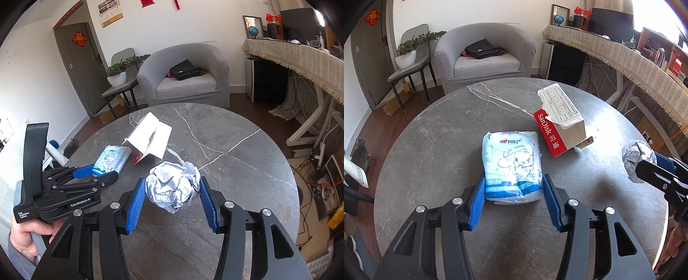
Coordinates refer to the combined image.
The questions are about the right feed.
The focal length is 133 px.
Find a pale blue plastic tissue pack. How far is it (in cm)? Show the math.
Position in the image: (513, 167)
Opposite edges: (484, 169), (541, 165)
Apparent span = sqrt((541 - 484)**2 + (169 - 165)**2) = 57 px
Real span ~ 5.2 cm
Distance = focal length * real span / apparent span = 133 * 5.2 / 57 = 12.1 cm
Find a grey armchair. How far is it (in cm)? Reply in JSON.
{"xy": [487, 67], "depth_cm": 78.6}
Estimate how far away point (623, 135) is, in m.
0.185
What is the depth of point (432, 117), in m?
0.182
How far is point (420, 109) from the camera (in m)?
1.023
